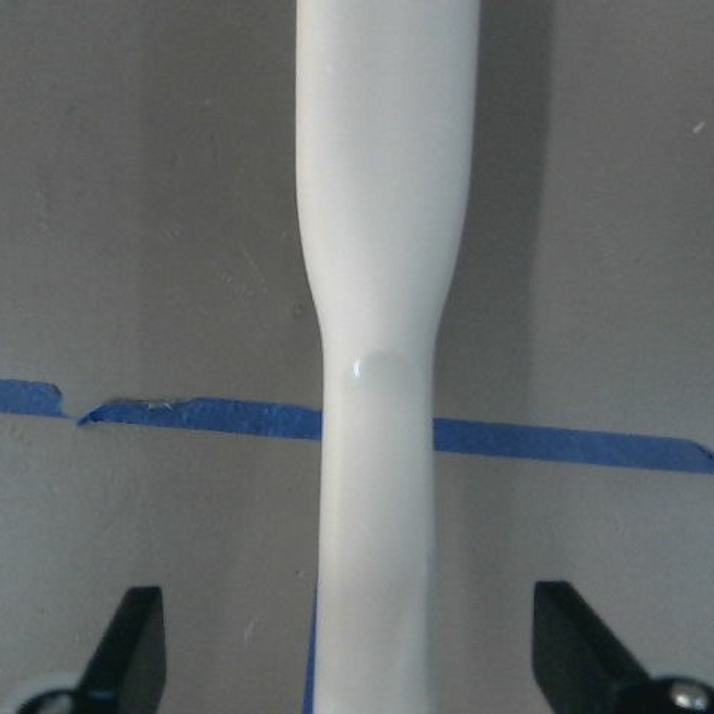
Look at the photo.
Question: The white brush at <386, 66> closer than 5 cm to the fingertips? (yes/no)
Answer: No.

